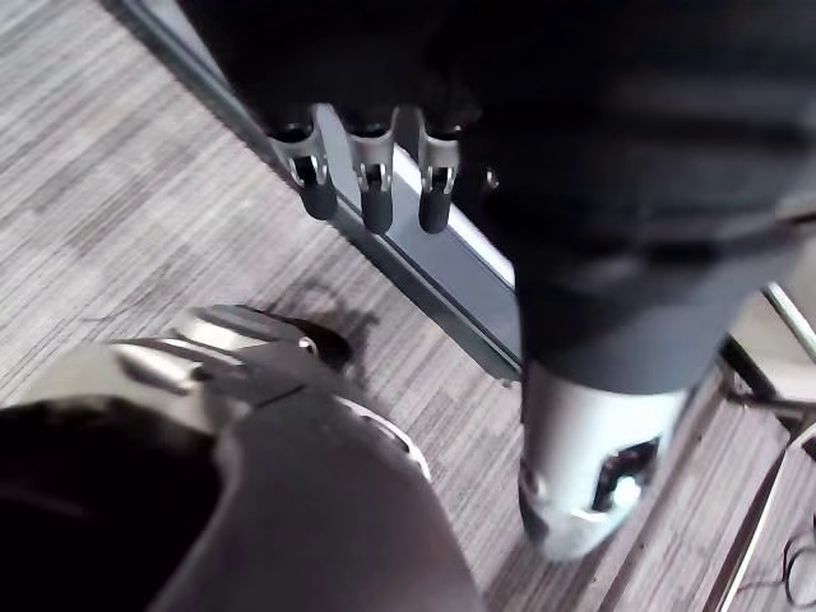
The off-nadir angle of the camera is 16 deg.
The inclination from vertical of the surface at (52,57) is 90 deg.
